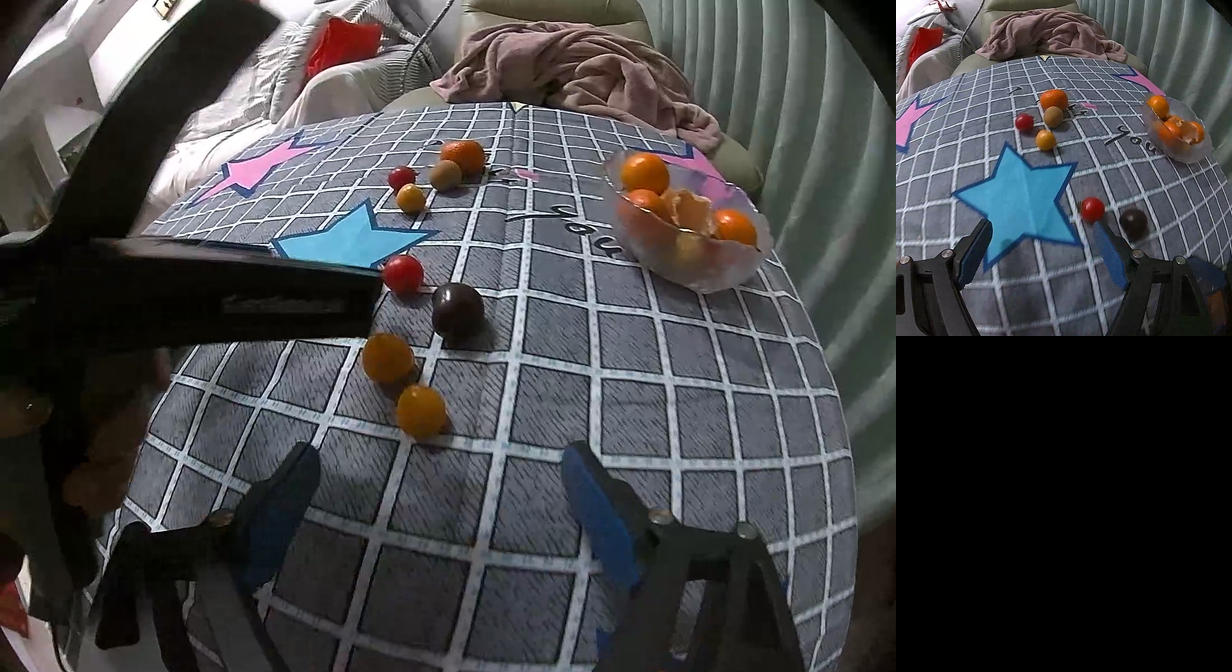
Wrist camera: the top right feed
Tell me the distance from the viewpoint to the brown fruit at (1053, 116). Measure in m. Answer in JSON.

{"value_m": 0.184}

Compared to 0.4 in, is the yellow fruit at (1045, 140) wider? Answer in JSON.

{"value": true}

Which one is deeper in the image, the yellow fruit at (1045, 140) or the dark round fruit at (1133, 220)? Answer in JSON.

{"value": "yellow fruit"}

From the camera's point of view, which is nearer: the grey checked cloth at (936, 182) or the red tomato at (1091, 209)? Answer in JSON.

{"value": "red tomato"}

